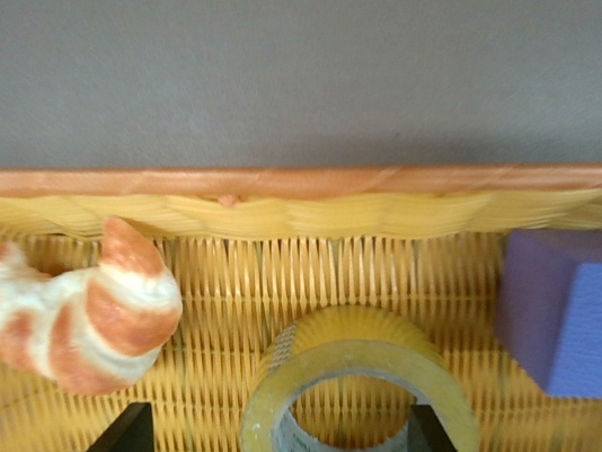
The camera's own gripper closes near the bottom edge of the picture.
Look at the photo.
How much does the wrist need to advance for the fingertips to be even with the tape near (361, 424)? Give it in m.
0.095
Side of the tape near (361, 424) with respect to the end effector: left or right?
right
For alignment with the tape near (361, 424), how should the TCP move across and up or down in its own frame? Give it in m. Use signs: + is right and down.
[0.042, 0.042]
